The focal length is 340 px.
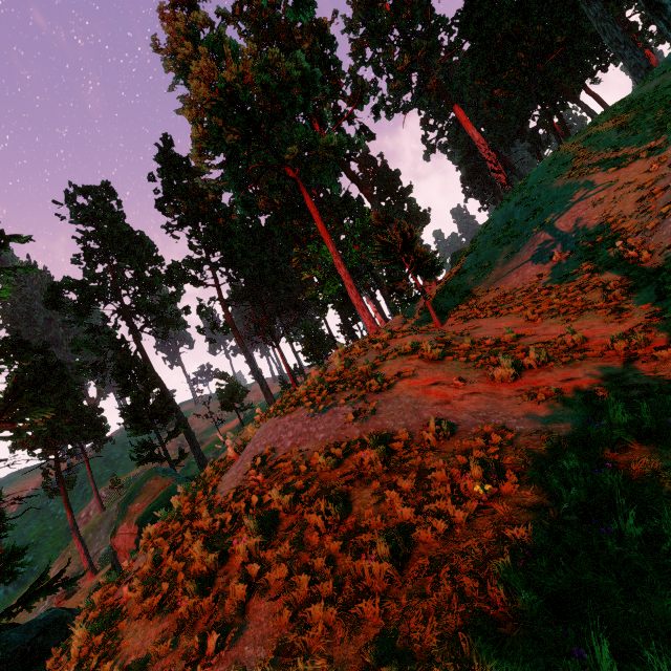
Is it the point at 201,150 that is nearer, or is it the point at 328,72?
the point at 201,150

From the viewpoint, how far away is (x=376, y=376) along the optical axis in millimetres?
8539

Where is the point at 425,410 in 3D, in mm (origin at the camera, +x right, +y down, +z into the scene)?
(1740, 1455, 6512)

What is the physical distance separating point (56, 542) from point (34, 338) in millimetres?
47978

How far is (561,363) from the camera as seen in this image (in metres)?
7.30

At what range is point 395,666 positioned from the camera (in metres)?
2.60

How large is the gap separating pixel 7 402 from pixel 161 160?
1049 inches

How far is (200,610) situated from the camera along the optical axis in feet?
14.9

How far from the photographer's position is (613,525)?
2.80m

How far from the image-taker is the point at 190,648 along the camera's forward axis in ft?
13.9

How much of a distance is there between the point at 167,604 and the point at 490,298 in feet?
52.8

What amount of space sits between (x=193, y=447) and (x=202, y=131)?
95.6 feet

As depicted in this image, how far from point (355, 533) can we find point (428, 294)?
22.5 metres

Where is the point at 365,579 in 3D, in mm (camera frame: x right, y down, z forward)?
(333, 2720, 3744)

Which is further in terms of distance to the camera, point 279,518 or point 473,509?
point 279,518

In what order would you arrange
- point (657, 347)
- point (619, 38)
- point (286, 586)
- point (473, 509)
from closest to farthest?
point (473, 509), point (286, 586), point (657, 347), point (619, 38)

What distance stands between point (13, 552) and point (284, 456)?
12.7 m

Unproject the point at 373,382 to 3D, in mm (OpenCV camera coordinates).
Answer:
(894, 1090, 7840)

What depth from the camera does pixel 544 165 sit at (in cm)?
2048

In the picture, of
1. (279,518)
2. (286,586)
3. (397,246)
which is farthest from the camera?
(397,246)

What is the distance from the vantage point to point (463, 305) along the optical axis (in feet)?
55.0

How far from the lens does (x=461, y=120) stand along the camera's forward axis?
35.8 meters

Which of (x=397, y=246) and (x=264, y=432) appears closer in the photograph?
(x=264, y=432)
